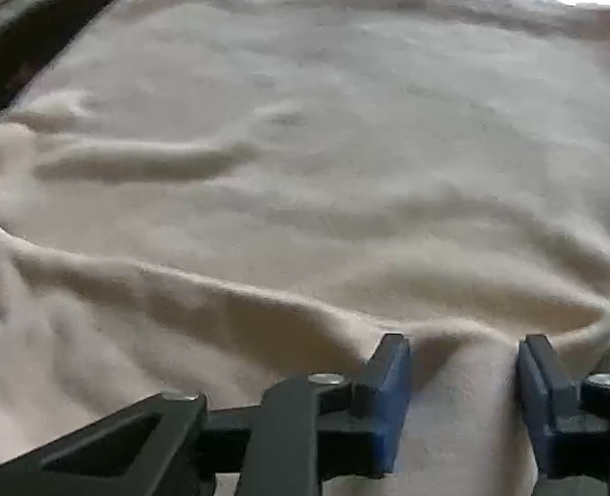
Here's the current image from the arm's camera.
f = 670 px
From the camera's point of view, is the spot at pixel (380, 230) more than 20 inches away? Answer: no
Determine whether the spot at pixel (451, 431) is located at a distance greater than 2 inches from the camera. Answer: yes
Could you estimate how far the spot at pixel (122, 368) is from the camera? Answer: 7.4 inches
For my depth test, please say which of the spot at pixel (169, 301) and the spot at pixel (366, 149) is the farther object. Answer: the spot at pixel (366, 149)
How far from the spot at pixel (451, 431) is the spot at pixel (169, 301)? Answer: 3.8 inches
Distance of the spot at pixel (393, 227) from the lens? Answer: 8.3 inches
